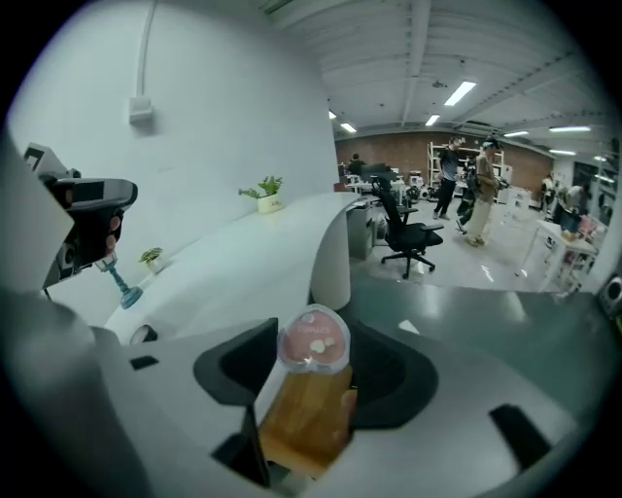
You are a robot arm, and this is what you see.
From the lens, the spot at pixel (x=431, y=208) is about 323 centimeters away.
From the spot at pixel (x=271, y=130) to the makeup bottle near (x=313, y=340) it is 114 centimeters.
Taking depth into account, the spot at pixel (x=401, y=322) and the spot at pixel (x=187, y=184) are 140 centimeters apart.
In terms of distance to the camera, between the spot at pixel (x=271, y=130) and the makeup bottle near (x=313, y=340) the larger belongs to the spot at pixel (x=271, y=130).
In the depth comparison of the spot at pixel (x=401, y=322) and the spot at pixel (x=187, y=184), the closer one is the spot at pixel (x=187, y=184).
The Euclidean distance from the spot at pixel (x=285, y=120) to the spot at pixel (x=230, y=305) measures 126 centimeters.
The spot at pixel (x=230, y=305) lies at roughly 19 centimeters from the camera.
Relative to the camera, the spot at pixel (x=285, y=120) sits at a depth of 88 centimeters.
